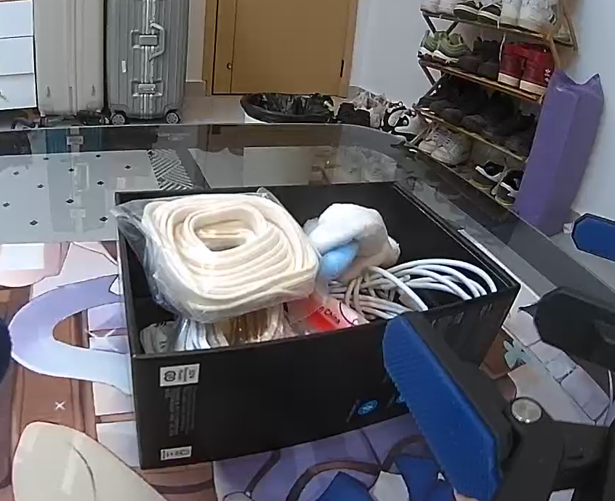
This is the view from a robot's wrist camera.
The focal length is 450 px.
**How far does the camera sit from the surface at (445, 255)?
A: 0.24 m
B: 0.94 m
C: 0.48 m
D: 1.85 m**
A

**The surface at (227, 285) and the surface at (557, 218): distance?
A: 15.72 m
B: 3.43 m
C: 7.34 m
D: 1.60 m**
D

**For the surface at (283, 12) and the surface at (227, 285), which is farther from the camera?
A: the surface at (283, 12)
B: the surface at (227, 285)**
A

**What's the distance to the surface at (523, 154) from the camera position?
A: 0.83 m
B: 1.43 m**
B

